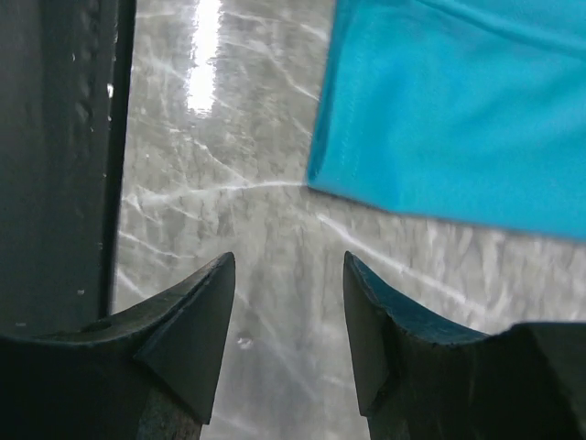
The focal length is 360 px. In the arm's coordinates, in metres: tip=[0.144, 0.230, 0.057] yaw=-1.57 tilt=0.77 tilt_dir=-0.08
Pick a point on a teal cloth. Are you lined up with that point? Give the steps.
Teal cloth: at (452, 112)
Where the gripper would land if it went straight down: (285, 242)
Gap right in the picture ≈ 0.089 m
Gap up in the picture ≈ 0.069 m
Picture right, in the arm's axes = (cos(yaw), sin(yaw)) = (cos(-1.57), sin(-1.57)) = (0.001, -1.000)
Picture up, in the arm's axes = (-sin(yaw), cos(yaw)) = (1.000, 0.001)
Move = gap right × picture right + gap up × picture up = 0.089 × (0.001, -1.000) + 0.069 × (1.000, 0.001) = (0.069, -0.089) m
Target = tip + move = (0.144, 0.230) + (0.069, -0.089) = (0.213, 0.141) m
Length of the move = √(0.069² + (-0.089)²) = 0.113 m
Lined up (within 0.02 m)? 0.113 ≥ 0.02, so no
